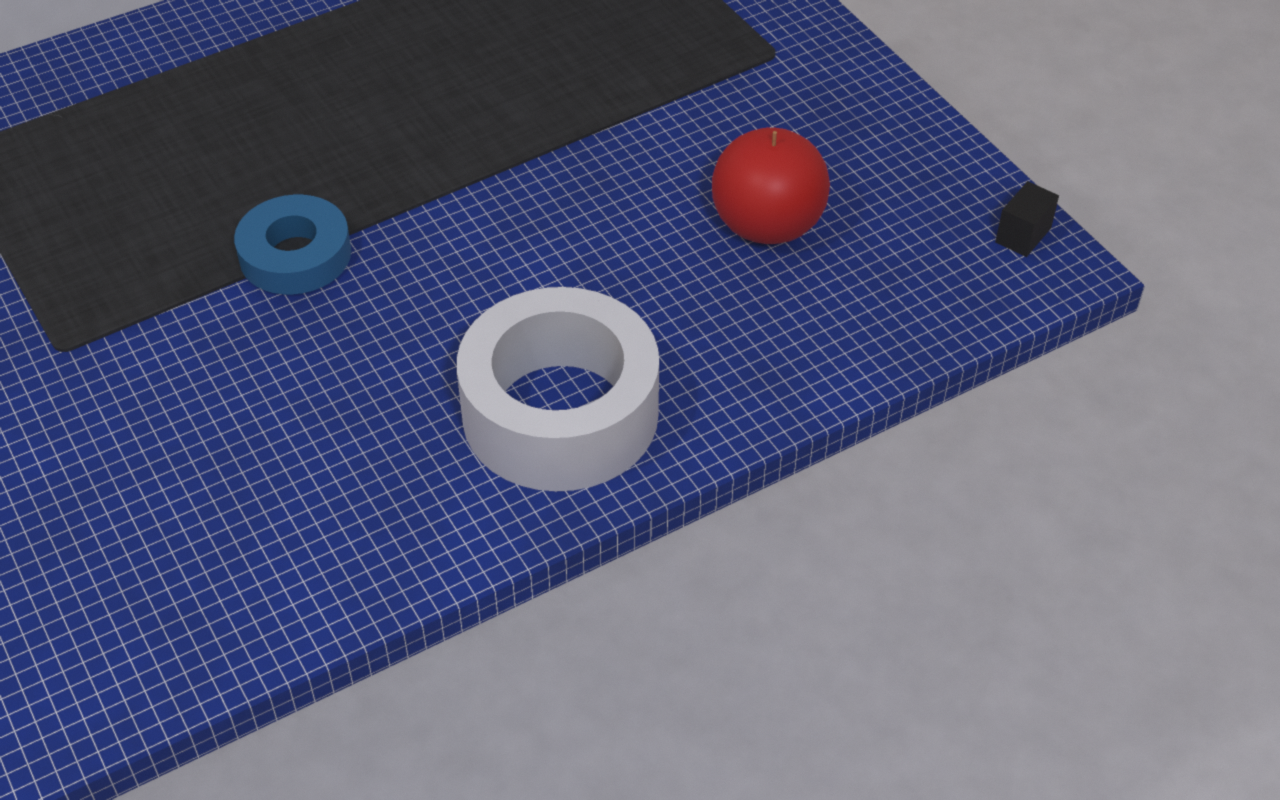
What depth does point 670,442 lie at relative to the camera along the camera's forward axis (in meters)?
1.035

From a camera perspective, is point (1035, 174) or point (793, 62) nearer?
point (793, 62)

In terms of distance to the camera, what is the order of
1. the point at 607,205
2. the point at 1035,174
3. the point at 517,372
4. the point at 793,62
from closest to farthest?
the point at 517,372, the point at 607,205, the point at 793,62, the point at 1035,174

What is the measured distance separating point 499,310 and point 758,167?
18.9 centimetres

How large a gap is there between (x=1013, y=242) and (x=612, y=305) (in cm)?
27.6

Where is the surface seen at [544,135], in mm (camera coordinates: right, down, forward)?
(-65, -180, 1207)

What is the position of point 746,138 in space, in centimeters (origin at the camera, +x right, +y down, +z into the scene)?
(6.7, -16.4, 111.2)

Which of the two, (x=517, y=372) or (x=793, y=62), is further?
(x=793, y=62)

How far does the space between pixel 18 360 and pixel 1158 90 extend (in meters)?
1.760

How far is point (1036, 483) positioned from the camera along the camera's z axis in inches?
77.40

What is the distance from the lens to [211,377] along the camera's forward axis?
1.068 m

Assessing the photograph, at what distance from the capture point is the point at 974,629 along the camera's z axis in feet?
6.040

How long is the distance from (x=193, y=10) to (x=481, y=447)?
0.487 metres

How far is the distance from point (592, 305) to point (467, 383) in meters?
0.093

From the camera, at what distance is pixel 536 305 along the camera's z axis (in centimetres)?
104.1

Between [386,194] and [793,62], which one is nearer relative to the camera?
[386,194]

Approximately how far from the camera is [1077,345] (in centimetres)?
210.1

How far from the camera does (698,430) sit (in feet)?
3.417

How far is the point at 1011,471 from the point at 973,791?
406 mm

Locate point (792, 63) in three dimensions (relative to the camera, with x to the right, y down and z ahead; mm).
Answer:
(109, -240, 1262)

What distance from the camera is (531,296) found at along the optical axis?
1046 mm

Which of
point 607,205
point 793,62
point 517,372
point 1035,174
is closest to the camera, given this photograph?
point 517,372

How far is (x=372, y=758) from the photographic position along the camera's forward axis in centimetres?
174.2
